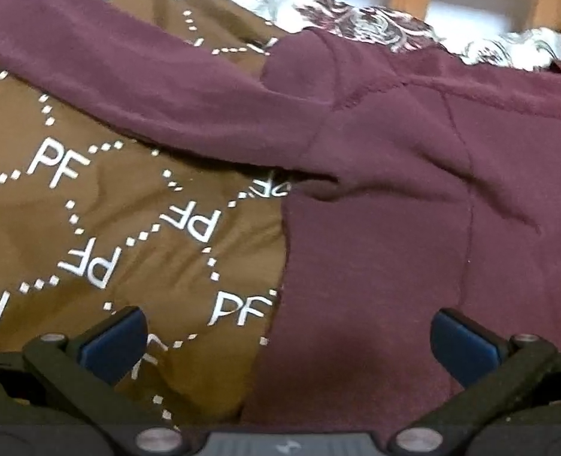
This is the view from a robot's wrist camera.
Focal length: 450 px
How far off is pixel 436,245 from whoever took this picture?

268 millimeters

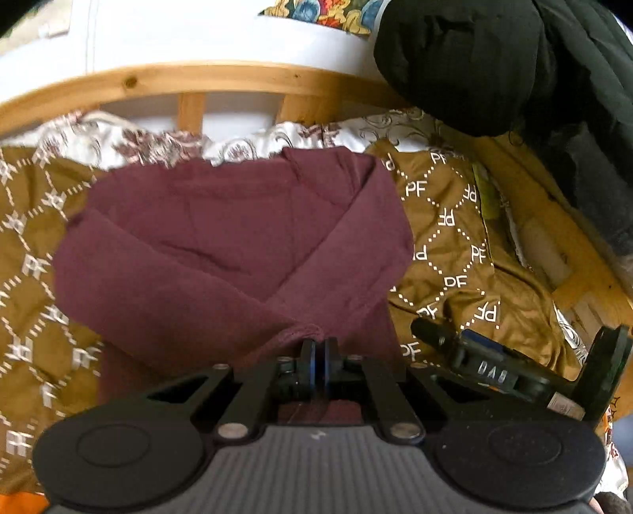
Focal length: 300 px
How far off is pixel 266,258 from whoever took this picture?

338 millimeters

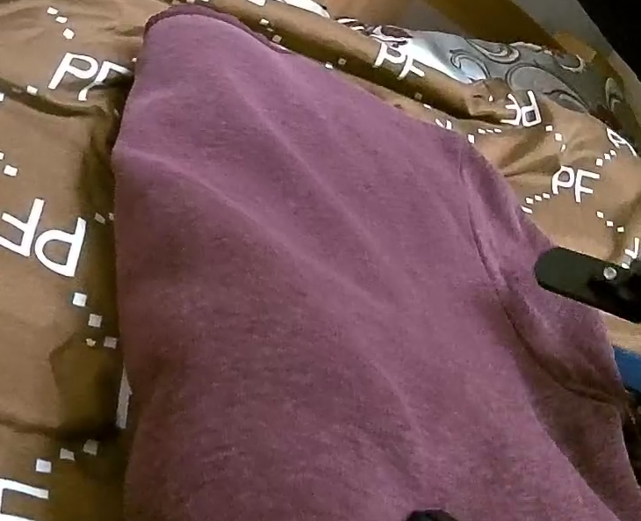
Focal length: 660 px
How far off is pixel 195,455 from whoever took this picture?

131 millimeters

